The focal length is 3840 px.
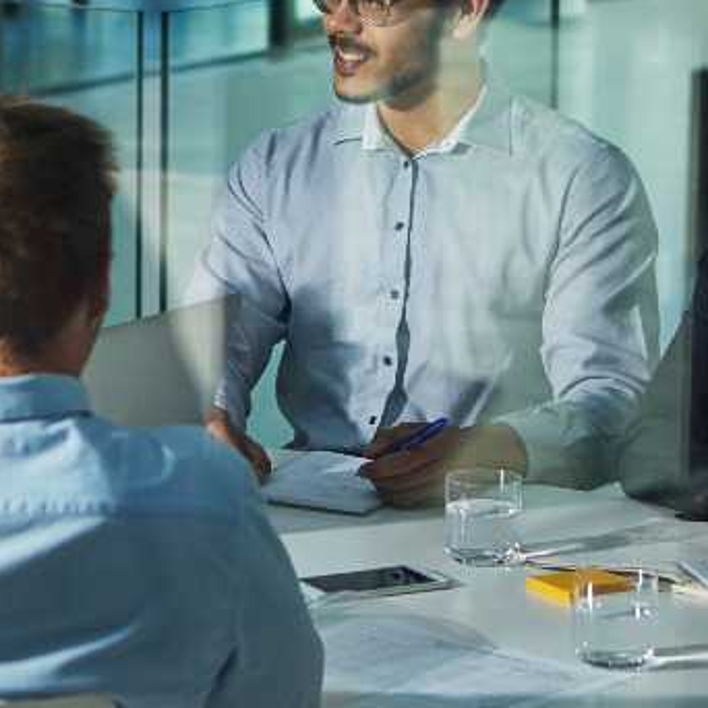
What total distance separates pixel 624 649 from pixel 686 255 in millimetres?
4049

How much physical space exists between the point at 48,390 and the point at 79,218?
0.46 feet

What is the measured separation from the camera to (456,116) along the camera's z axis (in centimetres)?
568

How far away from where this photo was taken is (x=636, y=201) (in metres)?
5.49

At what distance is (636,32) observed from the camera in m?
9.08

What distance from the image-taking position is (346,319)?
553 cm

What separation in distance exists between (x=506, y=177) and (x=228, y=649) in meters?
2.77

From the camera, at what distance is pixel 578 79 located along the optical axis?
8668mm

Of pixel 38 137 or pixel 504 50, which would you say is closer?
pixel 38 137

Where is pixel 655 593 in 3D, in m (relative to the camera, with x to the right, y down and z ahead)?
(0.27, 0.22, 3.52)

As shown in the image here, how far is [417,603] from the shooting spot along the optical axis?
12.0 feet

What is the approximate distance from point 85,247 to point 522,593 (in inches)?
37.4

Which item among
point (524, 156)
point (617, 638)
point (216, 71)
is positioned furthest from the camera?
point (216, 71)

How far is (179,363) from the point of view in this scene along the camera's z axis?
4.03 meters

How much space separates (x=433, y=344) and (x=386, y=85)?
0.42 meters

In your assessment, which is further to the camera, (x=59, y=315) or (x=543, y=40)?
(x=543, y=40)

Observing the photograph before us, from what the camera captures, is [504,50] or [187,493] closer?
[187,493]

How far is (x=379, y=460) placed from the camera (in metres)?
4.27

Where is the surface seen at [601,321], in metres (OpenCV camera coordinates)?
(0.34, -0.04, 5.33)

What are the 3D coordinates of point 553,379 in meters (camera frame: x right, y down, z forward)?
(0.28, 0.04, 5.31)

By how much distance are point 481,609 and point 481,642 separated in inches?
7.2

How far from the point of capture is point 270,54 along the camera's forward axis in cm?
800

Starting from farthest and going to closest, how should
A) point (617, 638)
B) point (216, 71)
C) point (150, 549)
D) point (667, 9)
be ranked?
1. point (667, 9)
2. point (216, 71)
3. point (617, 638)
4. point (150, 549)
